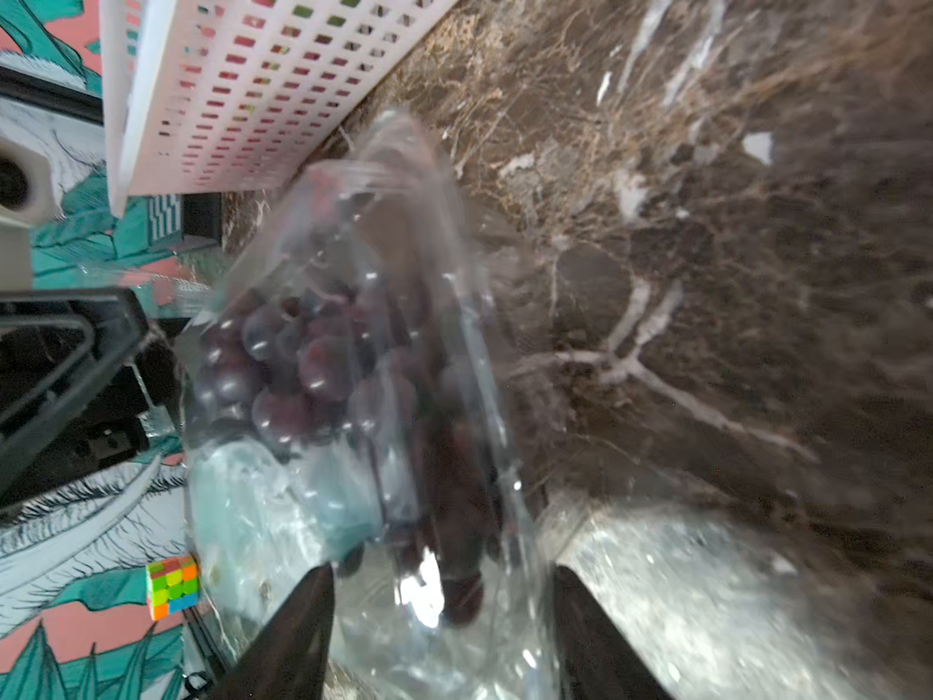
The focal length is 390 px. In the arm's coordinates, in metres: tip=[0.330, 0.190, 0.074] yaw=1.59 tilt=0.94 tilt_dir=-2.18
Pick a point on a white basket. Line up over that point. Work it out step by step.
White basket: pixel (239, 79)
Where the gripper would land: (569, 521)
Offset right in the image: about -0.102 m
Offset up in the image: about 0.161 m
Image right, in the arm's axes = (cos(yaw), sin(yaw)) = (cos(1.59), sin(1.59)) = (-0.019, 1.000)
Image up, in the arm's axes = (-sin(yaw), cos(yaw)) = (-1.000, -0.019)
Move = offset right * image right + offset up * image up = -0.102 * (-0.019, 1.000) + 0.161 * (-1.000, -0.019) = (-0.159, -0.105) m
Target = tip + move = (0.330, 0.190) + (-0.159, -0.105) = (0.171, 0.085) m
Length of the move = sqrt((-0.159)^2 + (-0.105)^2) = 0.191 m
Already lined up (within 0.02 m)? 0.191 >= 0.02, so no
